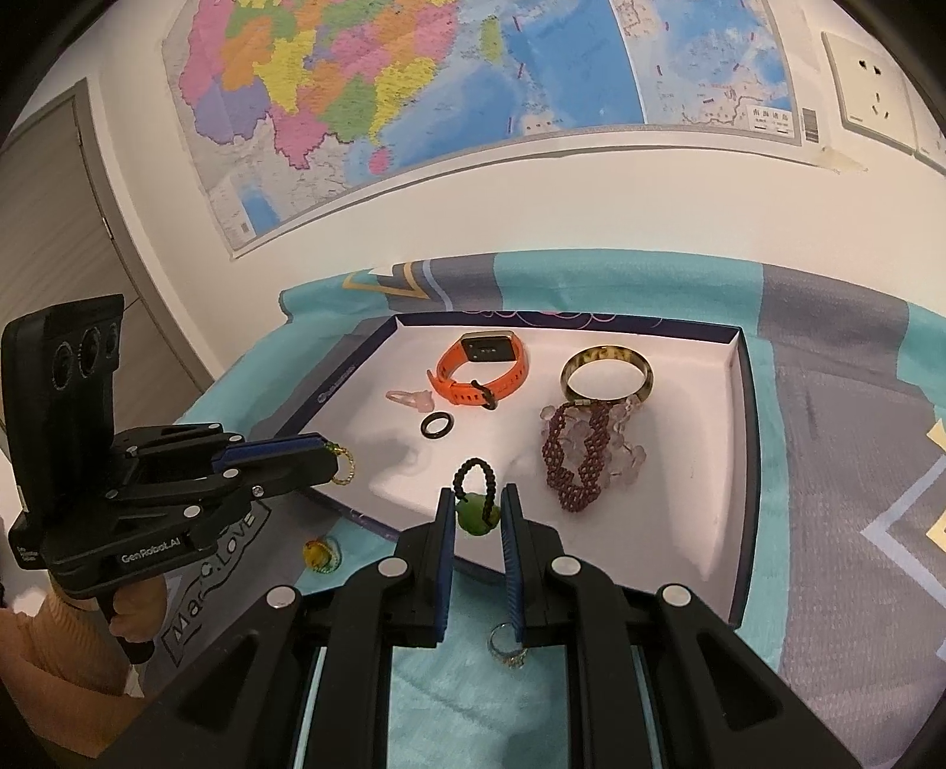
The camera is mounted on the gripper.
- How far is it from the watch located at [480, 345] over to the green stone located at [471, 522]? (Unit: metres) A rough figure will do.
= 0.17
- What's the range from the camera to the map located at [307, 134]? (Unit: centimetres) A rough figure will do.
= 33
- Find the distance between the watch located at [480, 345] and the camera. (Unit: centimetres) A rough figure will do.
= 27
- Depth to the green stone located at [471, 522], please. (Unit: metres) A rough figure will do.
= 0.12
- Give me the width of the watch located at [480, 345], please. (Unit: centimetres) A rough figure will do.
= 7
